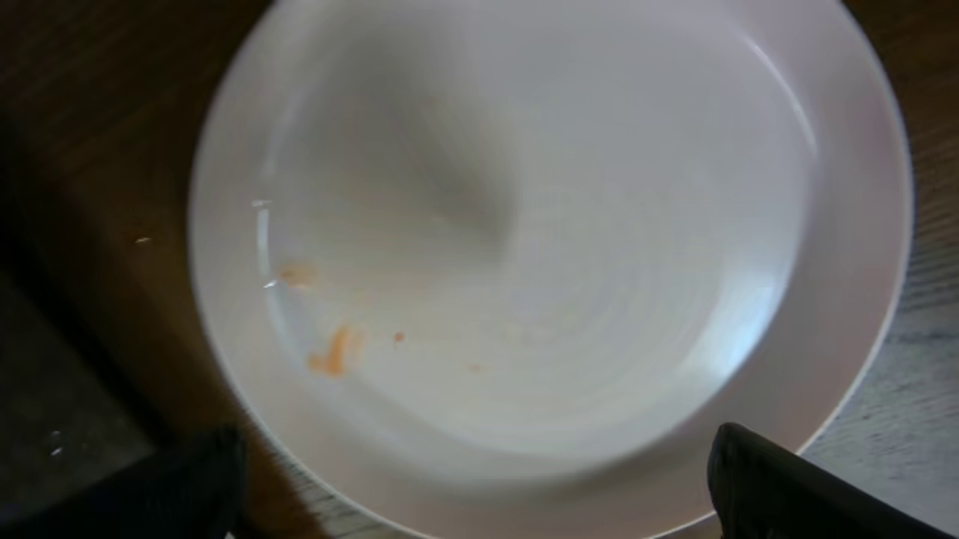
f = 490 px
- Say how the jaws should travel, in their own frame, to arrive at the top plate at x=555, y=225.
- The gripper should go 1.0 inches right, 0.8 inches up and 2.8 inches forward.
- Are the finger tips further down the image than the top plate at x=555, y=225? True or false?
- True.
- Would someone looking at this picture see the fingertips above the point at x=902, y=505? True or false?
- True.
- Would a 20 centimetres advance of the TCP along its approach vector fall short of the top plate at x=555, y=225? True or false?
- false
